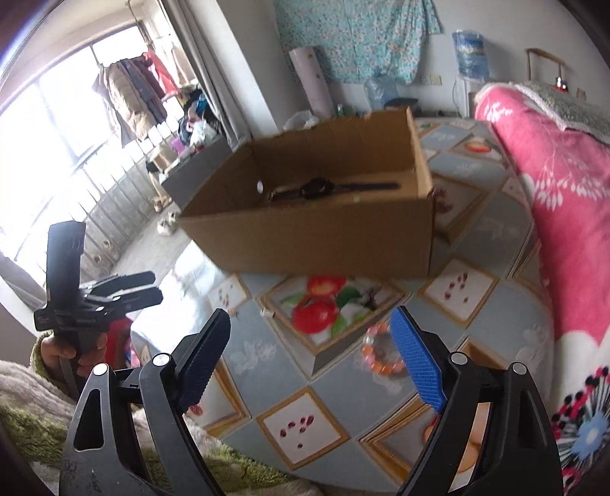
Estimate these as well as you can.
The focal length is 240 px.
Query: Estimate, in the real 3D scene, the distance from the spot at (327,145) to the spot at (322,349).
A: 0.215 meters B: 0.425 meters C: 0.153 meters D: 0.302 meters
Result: D
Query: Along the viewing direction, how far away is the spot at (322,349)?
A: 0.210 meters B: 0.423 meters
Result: A
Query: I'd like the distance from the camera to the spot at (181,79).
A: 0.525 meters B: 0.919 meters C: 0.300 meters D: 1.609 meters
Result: D
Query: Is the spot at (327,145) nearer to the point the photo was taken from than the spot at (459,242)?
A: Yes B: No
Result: B
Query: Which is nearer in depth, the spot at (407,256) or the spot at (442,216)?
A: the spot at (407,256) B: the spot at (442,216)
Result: A
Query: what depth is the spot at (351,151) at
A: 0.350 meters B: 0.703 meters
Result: A
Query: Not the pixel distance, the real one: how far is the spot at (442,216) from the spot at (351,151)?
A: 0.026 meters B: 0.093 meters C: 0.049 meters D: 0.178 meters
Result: D
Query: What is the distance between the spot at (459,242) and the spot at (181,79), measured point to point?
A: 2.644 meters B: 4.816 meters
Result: A
